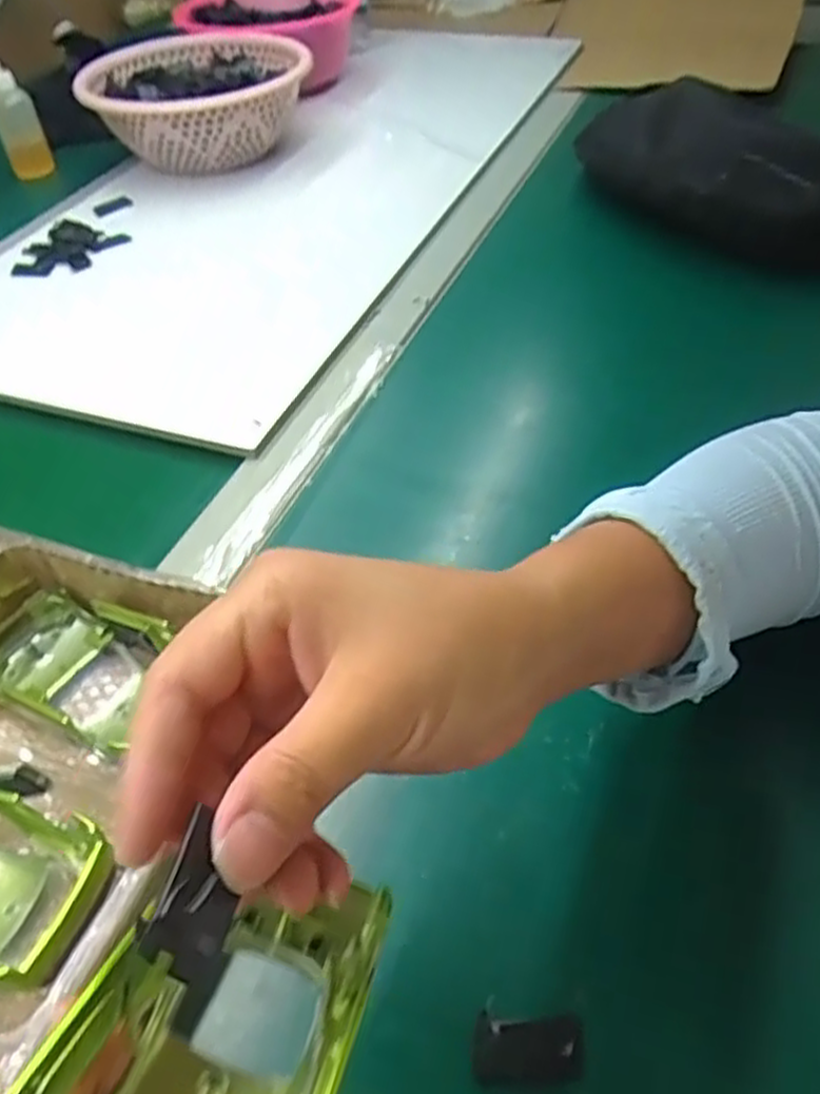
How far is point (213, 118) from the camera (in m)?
0.71
